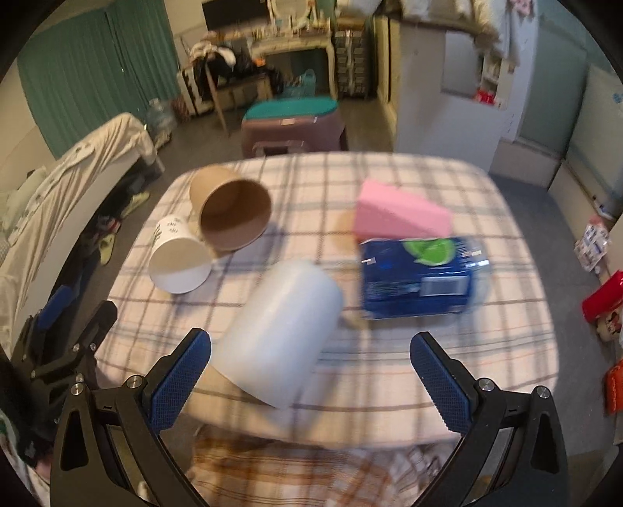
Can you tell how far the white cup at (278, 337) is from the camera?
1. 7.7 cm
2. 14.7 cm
2
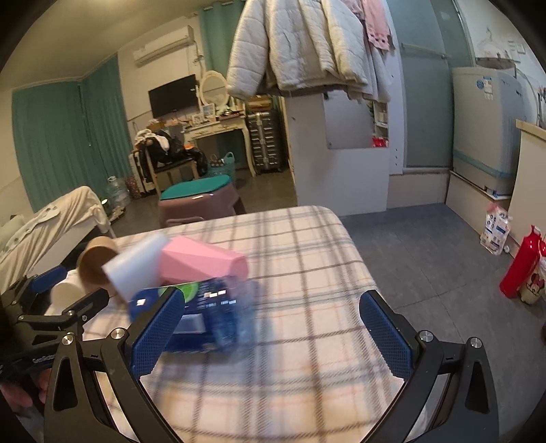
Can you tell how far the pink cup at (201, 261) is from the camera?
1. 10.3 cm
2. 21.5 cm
2
